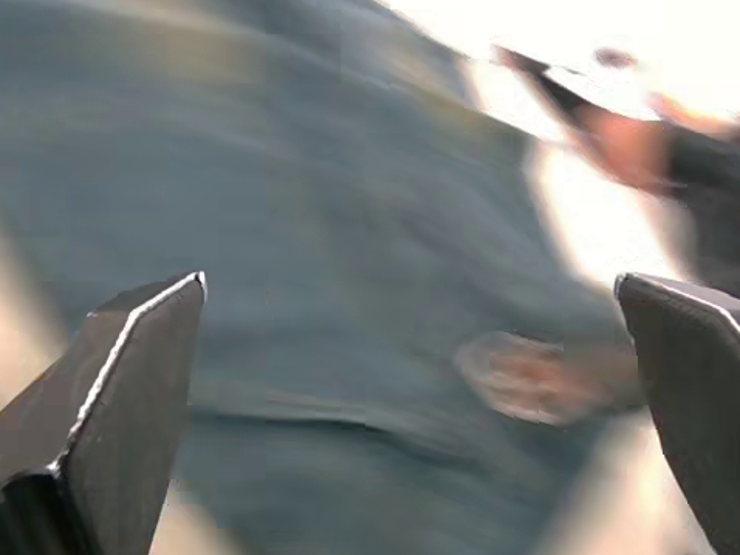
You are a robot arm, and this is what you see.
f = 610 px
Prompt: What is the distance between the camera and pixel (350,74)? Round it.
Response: 16 in

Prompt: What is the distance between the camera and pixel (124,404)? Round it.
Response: 3 in

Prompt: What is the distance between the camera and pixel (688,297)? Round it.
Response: 3 in

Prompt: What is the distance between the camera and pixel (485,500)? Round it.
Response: 10 in

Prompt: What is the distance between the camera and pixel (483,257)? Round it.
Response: 15 in

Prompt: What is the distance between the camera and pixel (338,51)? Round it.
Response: 16 in

